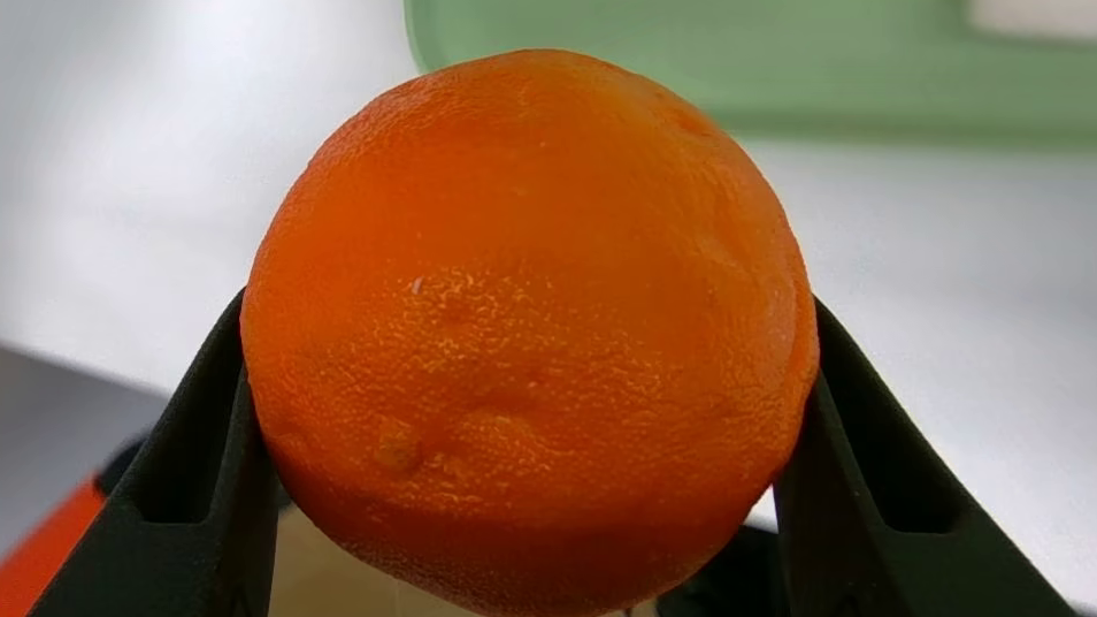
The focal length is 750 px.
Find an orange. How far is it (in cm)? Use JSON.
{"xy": [526, 334], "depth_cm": 6.9}
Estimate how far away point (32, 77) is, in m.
0.379
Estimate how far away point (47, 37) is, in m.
0.360
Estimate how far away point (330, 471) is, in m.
0.078
